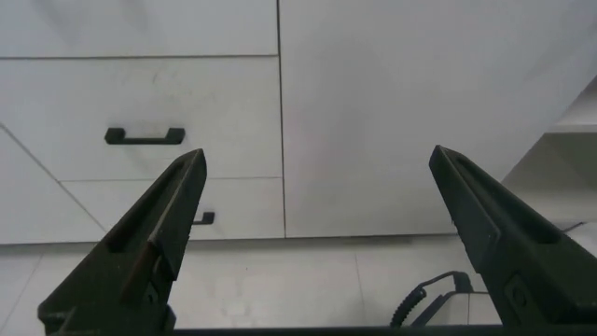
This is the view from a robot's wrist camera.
Query: how far away is the surface at (19, 153) from the camera in this shot
Answer in mm.
Result: 420 mm
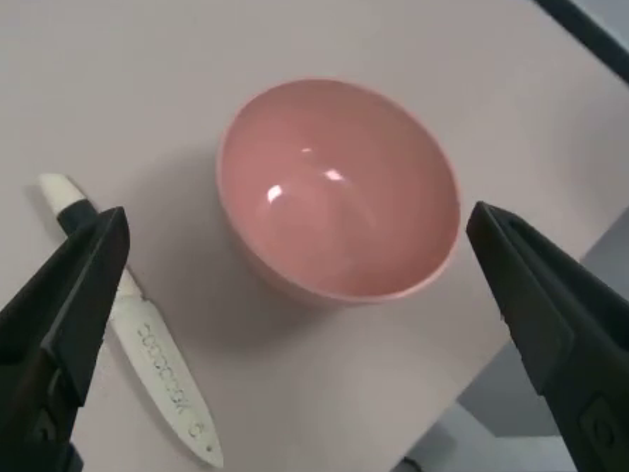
Query: how far away is the surface at (304, 205) from the camera in this shot
Answer in mm.
Result: 321 mm
